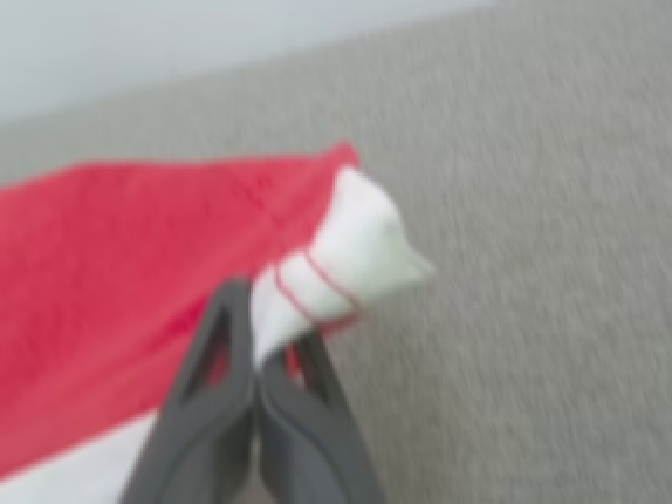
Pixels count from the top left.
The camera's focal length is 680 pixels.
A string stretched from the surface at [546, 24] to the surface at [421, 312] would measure 16.9 cm.
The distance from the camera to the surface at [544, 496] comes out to 14.8 cm.
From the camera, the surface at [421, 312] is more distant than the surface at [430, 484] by 3.4 cm.
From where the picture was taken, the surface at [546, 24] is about 29.5 cm away.
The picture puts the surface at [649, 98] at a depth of 23.5 cm.
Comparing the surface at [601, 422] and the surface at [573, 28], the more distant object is the surface at [573, 28].
